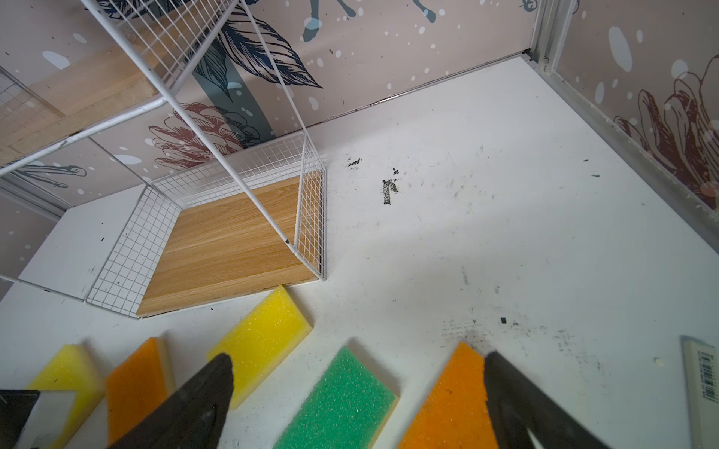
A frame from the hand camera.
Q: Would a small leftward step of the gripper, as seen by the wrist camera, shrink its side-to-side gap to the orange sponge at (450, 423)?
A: no
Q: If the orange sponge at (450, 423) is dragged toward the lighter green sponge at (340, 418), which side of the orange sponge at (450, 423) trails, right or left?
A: right
